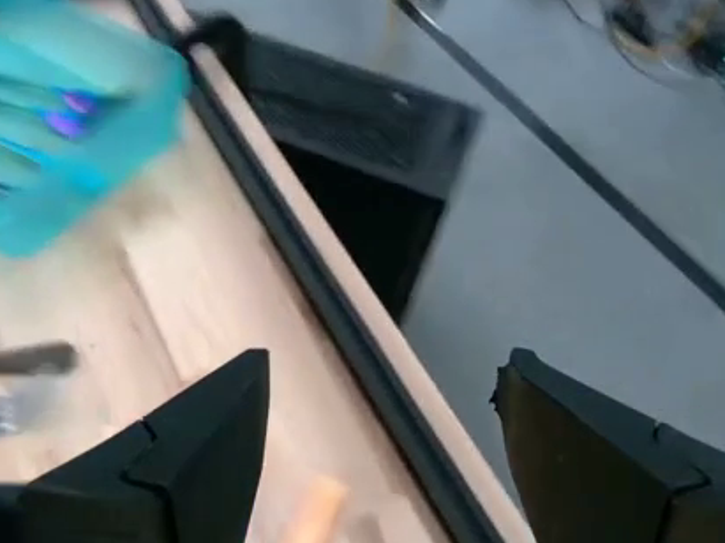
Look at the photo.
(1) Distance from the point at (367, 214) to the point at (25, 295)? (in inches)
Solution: About 24.2 in.
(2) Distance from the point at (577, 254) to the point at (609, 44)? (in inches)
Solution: About 46.4 in.
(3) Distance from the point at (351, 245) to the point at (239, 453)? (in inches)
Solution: About 35.6 in.
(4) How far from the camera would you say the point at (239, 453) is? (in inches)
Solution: About 3.3 in.
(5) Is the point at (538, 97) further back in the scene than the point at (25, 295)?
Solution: Yes.
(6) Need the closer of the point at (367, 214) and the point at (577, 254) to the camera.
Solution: The point at (367, 214).
